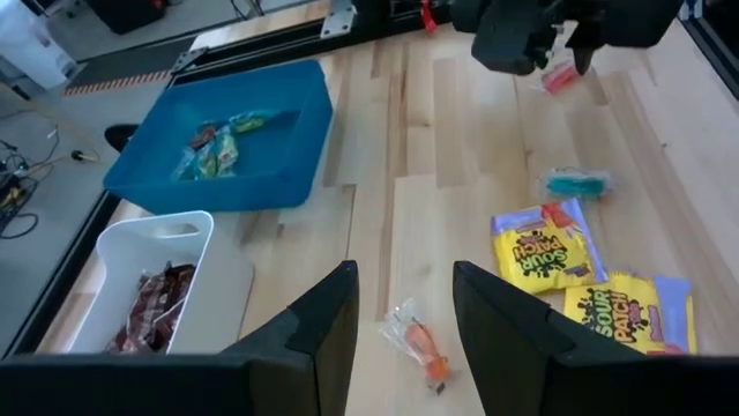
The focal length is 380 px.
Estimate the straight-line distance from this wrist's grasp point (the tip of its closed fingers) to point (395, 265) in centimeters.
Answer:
23.7

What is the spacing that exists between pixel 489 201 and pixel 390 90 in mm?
220

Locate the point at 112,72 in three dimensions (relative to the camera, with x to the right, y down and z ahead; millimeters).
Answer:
(-2159, -1154, 3071)

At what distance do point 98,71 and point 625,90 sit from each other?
13.023 feet

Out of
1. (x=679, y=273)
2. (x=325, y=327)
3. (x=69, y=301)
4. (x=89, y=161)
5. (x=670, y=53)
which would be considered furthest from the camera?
(x=89, y=161)

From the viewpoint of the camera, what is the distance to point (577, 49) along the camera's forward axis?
330 mm

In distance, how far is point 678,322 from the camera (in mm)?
249

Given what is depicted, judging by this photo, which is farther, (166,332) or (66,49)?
(66,49)

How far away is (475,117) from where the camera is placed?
420mm

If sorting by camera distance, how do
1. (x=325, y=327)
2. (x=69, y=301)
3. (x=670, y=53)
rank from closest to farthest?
(x=325, y=327)
(x=670, y=53)
(x=69, y=301)

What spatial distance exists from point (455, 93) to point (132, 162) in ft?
1.380

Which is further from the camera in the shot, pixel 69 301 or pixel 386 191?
pixel 69 301

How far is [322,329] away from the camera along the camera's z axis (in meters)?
0.066

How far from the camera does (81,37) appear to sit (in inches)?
146.45

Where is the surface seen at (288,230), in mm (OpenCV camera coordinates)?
(-91, 21, 405)

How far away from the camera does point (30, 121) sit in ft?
9.737

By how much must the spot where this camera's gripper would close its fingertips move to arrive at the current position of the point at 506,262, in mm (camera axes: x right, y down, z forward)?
(99, 23, 194)

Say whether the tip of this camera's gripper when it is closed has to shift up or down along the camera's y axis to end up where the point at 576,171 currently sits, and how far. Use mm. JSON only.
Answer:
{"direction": "up", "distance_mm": 54}

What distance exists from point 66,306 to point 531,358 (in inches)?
21.60

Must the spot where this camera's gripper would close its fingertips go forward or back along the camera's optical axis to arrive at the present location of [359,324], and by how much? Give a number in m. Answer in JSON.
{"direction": "forward", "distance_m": 0.212}

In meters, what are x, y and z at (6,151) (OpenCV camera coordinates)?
(-2.621, -0.425, 2.652)

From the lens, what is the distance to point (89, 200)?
2.119m

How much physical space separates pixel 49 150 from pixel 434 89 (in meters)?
3.185

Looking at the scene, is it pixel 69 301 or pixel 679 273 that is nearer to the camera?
pixel 679 273

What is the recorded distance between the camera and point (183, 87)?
0.531m

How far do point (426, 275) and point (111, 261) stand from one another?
0.309m

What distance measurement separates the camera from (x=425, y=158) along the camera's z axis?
0.406 metres
